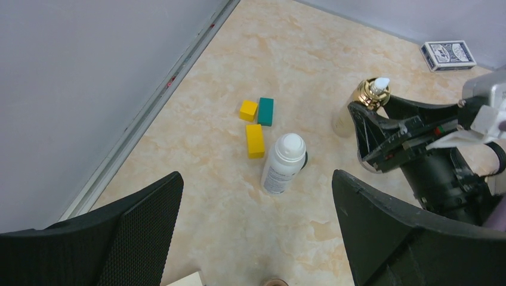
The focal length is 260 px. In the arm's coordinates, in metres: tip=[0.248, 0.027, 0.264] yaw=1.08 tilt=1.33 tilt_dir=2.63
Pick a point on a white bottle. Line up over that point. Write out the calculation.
White bottle: pixel (287, 151)
Spot straight below the gripper: (244, 233)
Error right in the image ≈ 0.038 m
Error up in the image ≈ 0.062 m
Image right, in the arm's axes = (cos(yaw), sin(yaw)) = (cos(1.08), sin(1.08)) = (0.471, 0.882)
Image up, in the arm's axes = (-sin(yaw), cos(yaw)) = (-0.882, 0.471)
Move = error right · image right + error up · image up = 0.038 · (0.471, 0.882) + 0.062 · (-0.882, 0.471) = (-0.037, 0.063) m
Goal = tip + move = (0.248, 0.027) + (-0.037, 0.063) = (0.211, 0.090) m
Distance to move = √((-0.037)² + 0.063²) = 0.073 m
Already lined up (within 0.02 m)? 0.073 ≥ 0.02, so no
